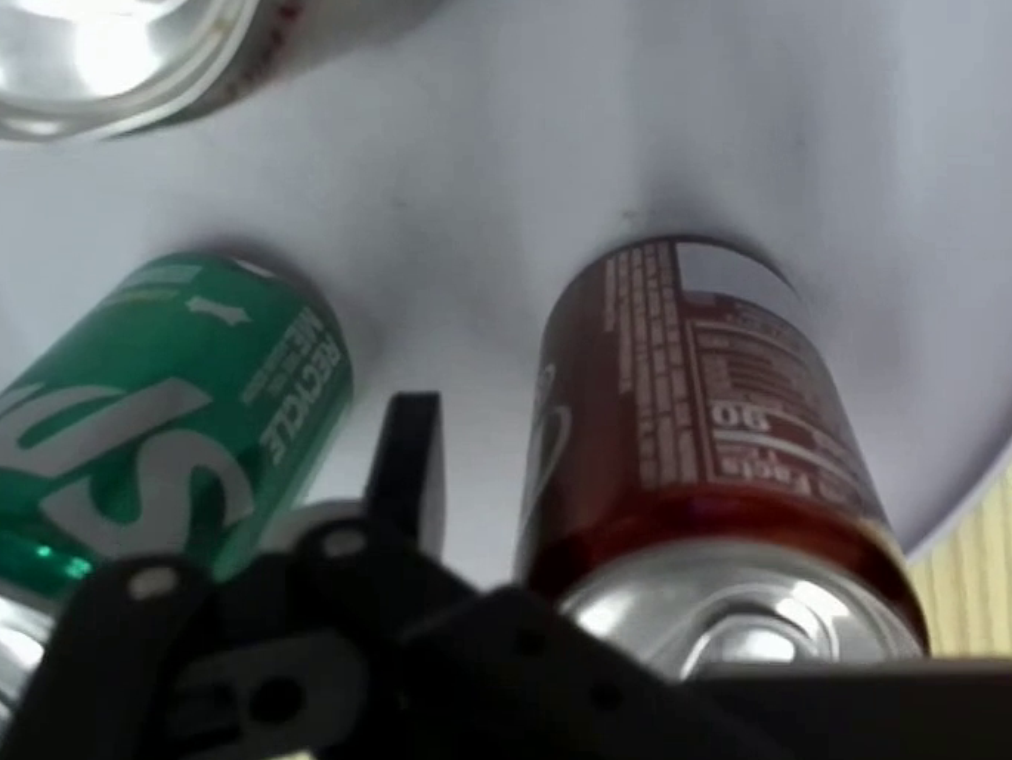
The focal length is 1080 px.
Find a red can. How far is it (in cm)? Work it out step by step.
Position in the image: (705, 422)
Endpoints: (528, 469), (855, 443)
Size in the image = √((855 − 528)² + (469 − 443)²) = 328 px
Actual size ≈ 4.9 cm
Depth = focal length × actual size ÷ size in the image = 1080 × 4.9 ÷ 328 = 16.1 cm
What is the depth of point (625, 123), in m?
0.21
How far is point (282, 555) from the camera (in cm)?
11.6
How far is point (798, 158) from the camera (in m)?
0.21
